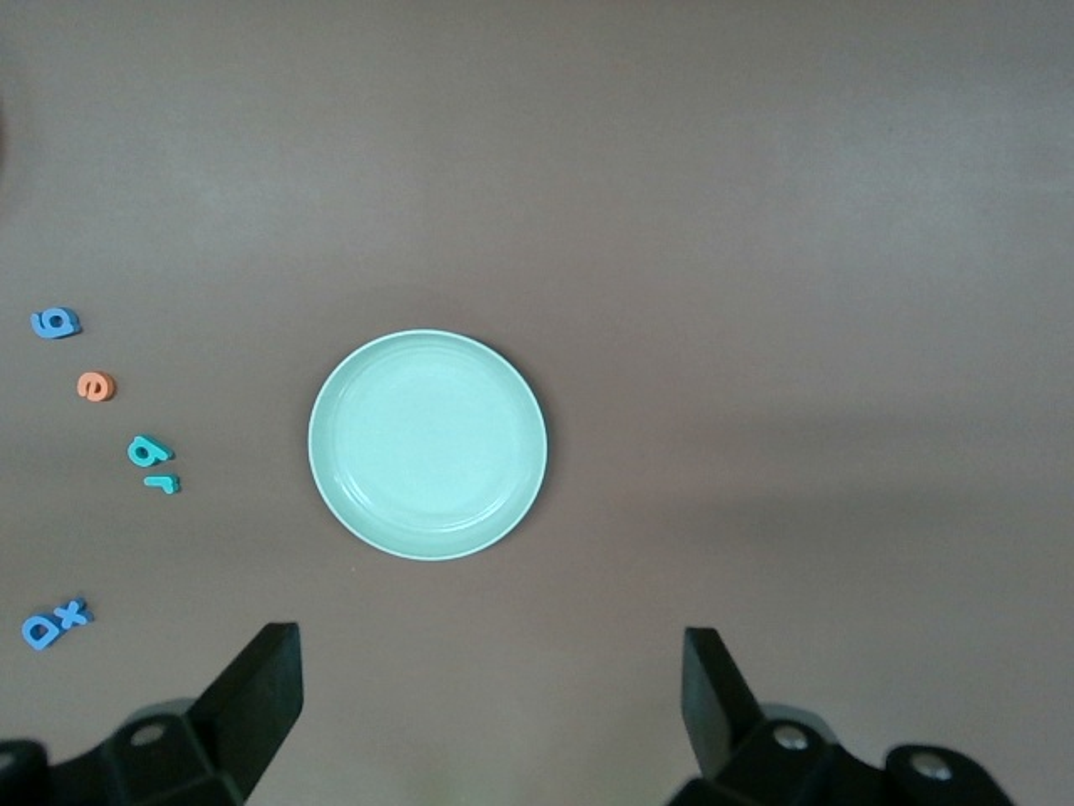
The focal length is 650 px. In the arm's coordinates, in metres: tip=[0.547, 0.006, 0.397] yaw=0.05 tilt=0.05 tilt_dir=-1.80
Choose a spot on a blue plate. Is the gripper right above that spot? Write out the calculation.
Blue plate: pixel (427, 427)
Going straight down, the gripper lands at: (529, 403)
Offset right in the image ≈ -0.089 m
Offset up in the image ≈ -0.024 m
Image right, in the arm's axes = (cos(yaw), sin(yaw)) = (cos(0.05), sin(0.05)) = (0.999, 0.050)
Image up, in the arm's axes = (-sin(yaw), cos(yaw)) = (-0.050, 0.999)
Move = offset right × image right + offset up × image up = -0.089 × (0.999, 0.050) + (-0.024) × (-0.050, 0.999) = (-0.088, -0.028) m
Target = tip + move = (0.547, 0.006) + (-0.088, -0.028) = (0.459, -0.022) m
Length of the move = √((-0.088)² + (-0.028)²) = 0.092 m
Lined up (within 0.02 m)? 0.092 ≥ 0.02, so no
